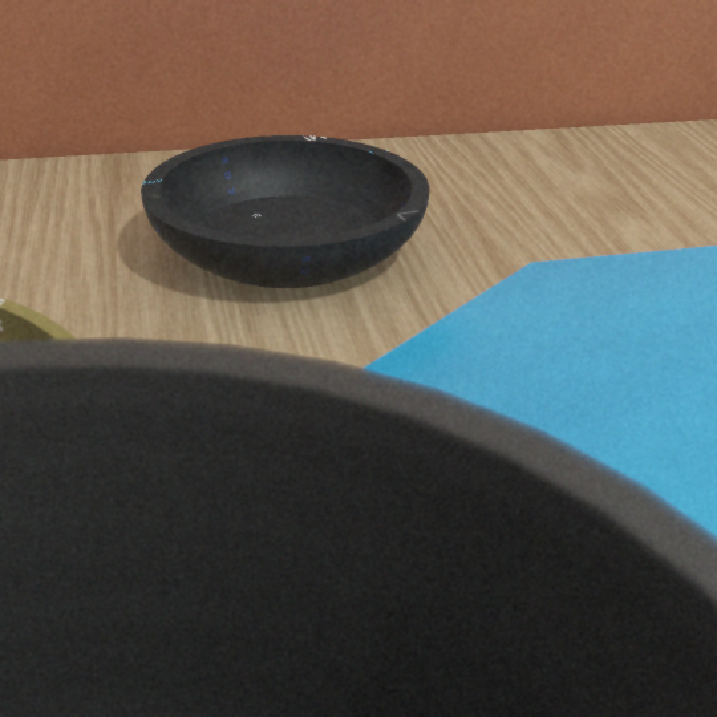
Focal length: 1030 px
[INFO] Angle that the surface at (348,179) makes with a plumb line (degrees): 34
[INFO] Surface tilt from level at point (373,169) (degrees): 74
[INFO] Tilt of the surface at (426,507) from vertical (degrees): 7
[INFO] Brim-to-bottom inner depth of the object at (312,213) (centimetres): 1.4
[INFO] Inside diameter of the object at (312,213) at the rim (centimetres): 6.4
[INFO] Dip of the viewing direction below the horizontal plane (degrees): 32
